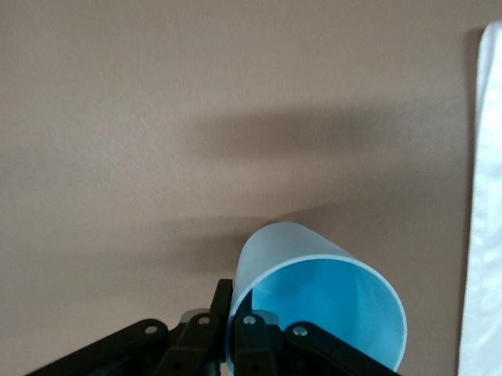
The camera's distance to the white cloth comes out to 23.4 centimetres.
